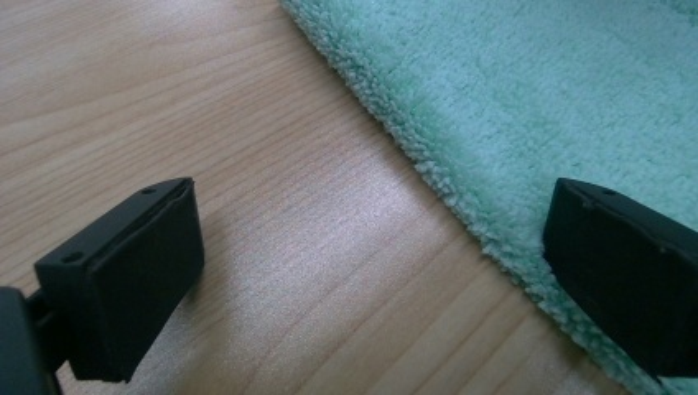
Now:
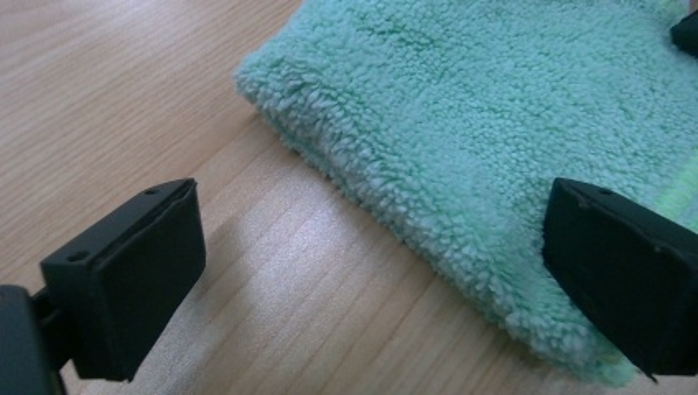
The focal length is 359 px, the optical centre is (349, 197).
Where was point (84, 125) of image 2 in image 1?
[238, 185]
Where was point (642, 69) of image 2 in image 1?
out of view
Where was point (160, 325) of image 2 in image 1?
on the gripper
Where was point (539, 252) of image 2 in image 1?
moved
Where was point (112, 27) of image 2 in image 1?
[267, 71]
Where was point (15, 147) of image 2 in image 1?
hidden
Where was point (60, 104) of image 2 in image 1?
[211, 156]
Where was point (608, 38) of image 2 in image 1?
out of view
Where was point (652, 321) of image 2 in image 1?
on the gripper
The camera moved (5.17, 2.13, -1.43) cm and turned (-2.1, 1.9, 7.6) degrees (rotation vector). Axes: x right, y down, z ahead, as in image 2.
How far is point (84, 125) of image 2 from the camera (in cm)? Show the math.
In image 1: (238, 185)
Lens distortion: small
With the camera's turn undone = (238, 185) rotated by (2.1, -1.9, -7.6) degrees = (223, 187)
Parallax in x = 223 - 84 = 139 px
Pixels from centre = 223 - 349 = -126 px
Depth = (focal length * move right - pixels from centre * move ahead) / parallax = (359 * 5.17 - (-126) * (-1.43)) / 139 = (1856.03 - 180.18) / 139 = 1675.85 / 139 = 12.1 cm
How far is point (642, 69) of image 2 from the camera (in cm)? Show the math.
In image 1: out of view, so can't triangulate
Depth by eye ~ 10.3 cm
